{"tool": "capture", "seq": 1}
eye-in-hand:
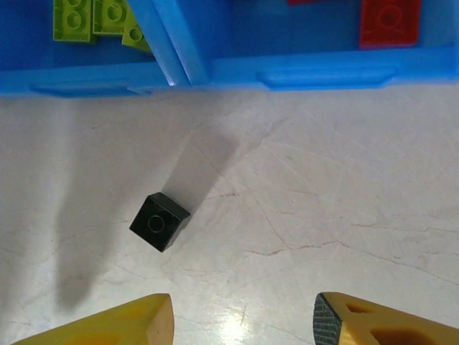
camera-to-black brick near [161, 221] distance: 10 in
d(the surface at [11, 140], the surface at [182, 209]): 7 in
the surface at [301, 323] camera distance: 10 in
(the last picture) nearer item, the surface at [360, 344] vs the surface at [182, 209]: The surface at [360, 344]
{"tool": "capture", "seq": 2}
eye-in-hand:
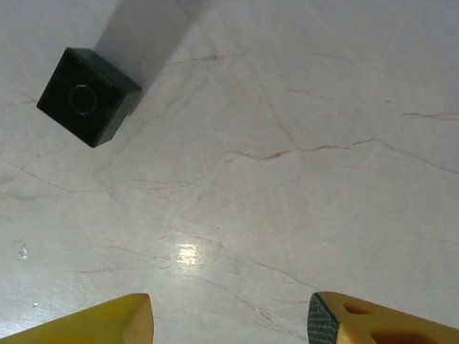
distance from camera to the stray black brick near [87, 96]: 6 in
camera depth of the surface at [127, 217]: 8 in
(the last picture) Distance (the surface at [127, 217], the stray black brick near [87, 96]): 3 in
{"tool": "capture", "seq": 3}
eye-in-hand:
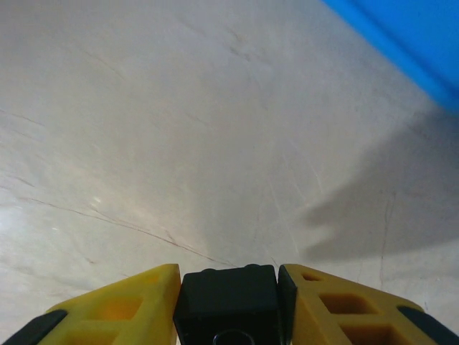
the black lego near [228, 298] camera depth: 3 in
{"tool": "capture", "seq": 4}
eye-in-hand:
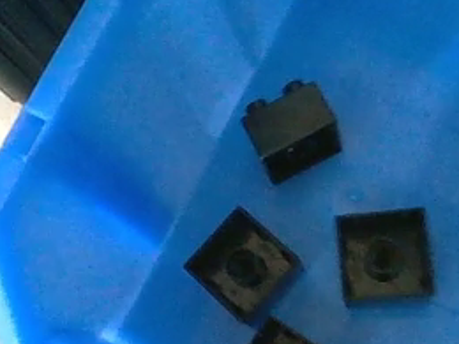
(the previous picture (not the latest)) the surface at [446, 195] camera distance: 4 in
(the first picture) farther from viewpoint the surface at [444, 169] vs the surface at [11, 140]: The surface at [11, 140]
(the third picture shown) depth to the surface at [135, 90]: 4 in
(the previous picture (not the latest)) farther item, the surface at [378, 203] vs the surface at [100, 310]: The surface at [378, 203]
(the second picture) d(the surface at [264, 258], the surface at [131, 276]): 3 in
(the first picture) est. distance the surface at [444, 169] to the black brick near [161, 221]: 8 in
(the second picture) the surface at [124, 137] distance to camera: 7 in
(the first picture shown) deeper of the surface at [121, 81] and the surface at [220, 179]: The surface at [220, 179]
